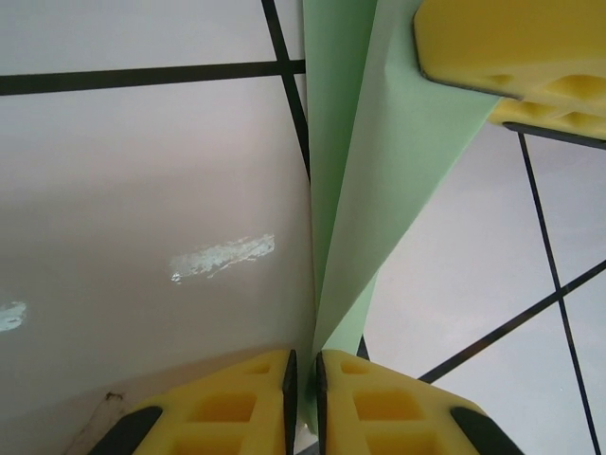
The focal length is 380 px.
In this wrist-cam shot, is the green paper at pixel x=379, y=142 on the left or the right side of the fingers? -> right
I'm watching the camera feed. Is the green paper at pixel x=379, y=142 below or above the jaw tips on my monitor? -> above
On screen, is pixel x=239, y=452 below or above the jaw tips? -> below
